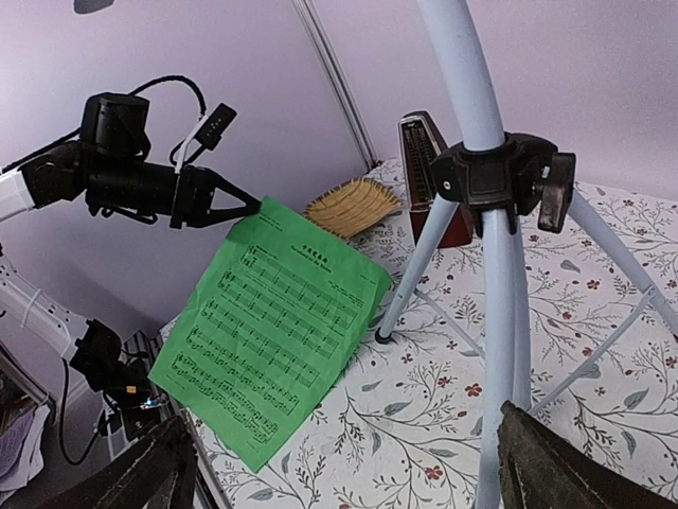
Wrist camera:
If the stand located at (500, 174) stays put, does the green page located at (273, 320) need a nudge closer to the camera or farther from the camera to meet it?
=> closer
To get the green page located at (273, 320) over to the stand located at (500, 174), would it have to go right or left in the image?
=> right
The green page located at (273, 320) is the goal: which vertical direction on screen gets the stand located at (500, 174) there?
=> down
